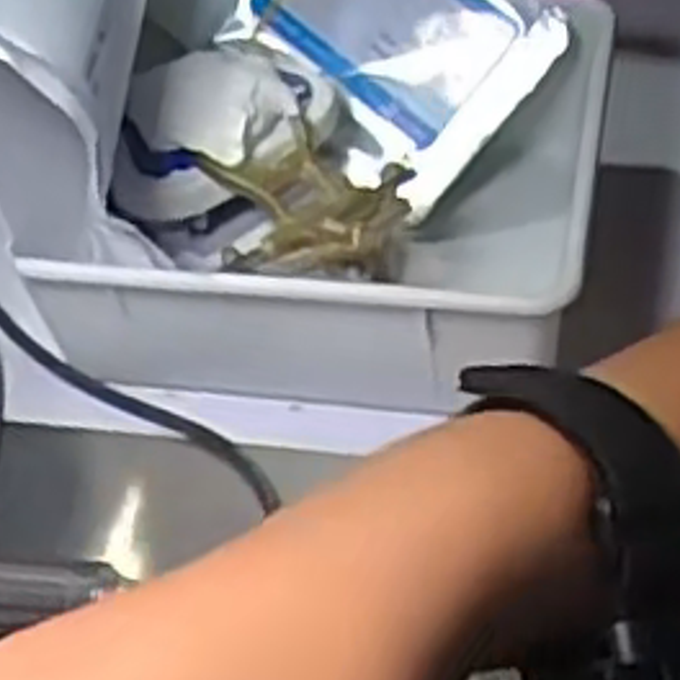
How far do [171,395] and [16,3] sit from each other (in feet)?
0.495

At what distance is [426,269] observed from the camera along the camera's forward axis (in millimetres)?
508

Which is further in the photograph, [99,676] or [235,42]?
[235,42]

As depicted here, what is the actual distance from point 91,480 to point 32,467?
2.0cm

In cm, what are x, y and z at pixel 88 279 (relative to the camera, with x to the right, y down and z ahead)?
(-7.4, -1.8, 42.9)

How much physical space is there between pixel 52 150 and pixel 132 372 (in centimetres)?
8.9

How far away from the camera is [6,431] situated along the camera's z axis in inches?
18.50

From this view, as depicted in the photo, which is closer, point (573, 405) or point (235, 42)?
point (573, 405)

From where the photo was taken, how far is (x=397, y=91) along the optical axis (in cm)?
52.0

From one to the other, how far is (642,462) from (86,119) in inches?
6.68

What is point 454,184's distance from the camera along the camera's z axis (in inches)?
20.10

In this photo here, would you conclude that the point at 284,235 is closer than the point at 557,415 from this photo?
No

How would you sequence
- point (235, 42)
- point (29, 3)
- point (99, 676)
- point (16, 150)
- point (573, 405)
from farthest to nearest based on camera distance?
1. point (235, 42)
2. point (16, 150)
3. point (29, 3)
4. point (573, 405)
5. point (99, 676)

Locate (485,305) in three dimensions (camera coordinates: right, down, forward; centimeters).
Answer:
(4.0, -1.0, 40.2)

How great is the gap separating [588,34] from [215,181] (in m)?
0.141

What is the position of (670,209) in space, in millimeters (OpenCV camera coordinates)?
(120, -47, 530)

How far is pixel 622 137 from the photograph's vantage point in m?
0.527

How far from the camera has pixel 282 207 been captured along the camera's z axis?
0.444 metres

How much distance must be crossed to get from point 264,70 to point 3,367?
131 millimetres

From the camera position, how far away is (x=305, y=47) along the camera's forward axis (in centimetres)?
51.2

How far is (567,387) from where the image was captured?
325 mm

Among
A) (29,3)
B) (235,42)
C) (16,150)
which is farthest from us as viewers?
(235,42)

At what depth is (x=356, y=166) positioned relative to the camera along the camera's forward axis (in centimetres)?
51.3
